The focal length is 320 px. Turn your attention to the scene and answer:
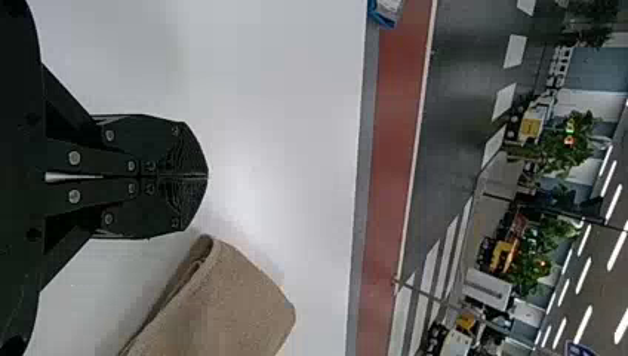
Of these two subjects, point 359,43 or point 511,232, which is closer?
point 359,43

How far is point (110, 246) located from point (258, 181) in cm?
15.5

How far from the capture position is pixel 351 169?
1.697ft

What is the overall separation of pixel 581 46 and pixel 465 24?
1168.1 centimetres

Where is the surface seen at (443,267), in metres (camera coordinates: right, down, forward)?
(2.289, 1.610, 5.655)

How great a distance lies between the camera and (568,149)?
7369 mm

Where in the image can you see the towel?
(228, 304)

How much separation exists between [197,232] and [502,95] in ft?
23.962

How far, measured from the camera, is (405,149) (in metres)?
2.870

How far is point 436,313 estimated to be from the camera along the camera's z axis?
6.295 metres

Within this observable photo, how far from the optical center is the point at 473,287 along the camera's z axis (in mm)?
6846

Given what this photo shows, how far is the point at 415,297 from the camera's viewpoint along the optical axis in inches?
179.35

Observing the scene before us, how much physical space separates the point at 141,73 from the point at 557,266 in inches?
626.49

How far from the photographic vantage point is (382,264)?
123.80 inches

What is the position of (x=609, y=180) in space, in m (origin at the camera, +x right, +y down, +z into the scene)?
(8.829, 0.105, 9.497)

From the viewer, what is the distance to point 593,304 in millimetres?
7333

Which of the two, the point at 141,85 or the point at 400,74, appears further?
the point at 400,74

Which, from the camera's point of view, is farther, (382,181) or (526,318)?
(526,318)
